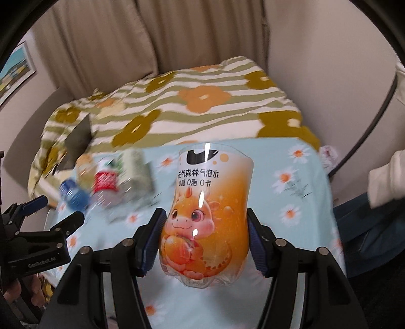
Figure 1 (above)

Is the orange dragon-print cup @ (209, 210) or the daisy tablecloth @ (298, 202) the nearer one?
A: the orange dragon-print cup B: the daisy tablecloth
A
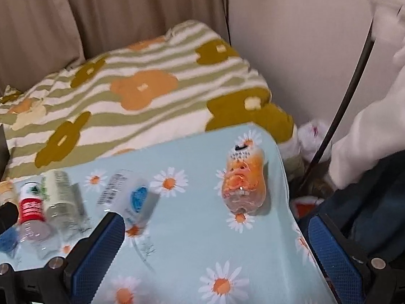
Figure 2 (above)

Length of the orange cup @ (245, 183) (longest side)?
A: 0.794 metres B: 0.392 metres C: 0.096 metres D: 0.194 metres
C
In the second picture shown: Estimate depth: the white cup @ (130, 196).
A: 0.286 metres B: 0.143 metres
A
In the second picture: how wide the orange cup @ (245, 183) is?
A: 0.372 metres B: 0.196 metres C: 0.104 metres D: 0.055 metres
D
